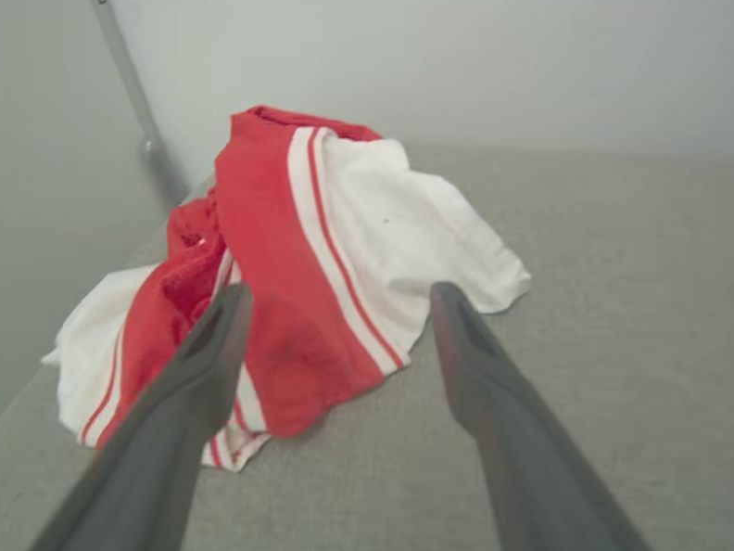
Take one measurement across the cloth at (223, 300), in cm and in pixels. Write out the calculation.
Actual span ~ 22.1 cm
Opposite edges: (59, 400), (431, 175)
Span in pixels = sqrt((431 - 59)**2 + (400 - 175)**2) = 435 px
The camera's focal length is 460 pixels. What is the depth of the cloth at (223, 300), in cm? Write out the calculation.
Distance from the camera = focal length * actual span / span in pixels = 460 * 22.1 / 435 = 23.4 cm
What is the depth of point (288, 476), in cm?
19.0
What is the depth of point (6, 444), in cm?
22.6
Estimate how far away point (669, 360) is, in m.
0.21
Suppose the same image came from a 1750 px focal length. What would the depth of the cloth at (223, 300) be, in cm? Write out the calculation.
Distance from the camera = focal length * actual span / span in pixels = 1750 * 22.1 / 435 = 88.9 cm
